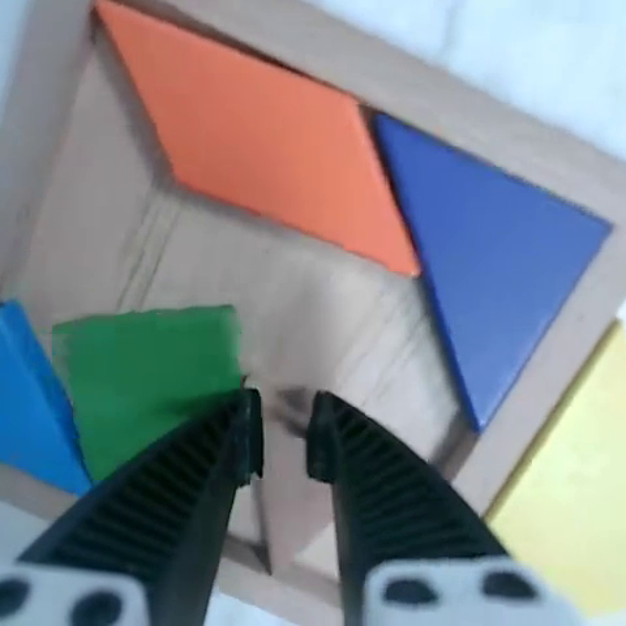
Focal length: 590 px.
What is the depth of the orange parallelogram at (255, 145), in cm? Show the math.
True size: about 2.5 cm
Edge pixels: (232, 203), (286, 69)
Size in pixels = sqrt((286 - 232)^2 + (203 - 69)^2) = 144 px
Distance = focal length * true size / size in pixels = 590 * 2.5 / 144 = 10.2 cm
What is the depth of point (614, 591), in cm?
13.2
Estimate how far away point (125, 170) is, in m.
0.11
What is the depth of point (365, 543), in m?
0.08
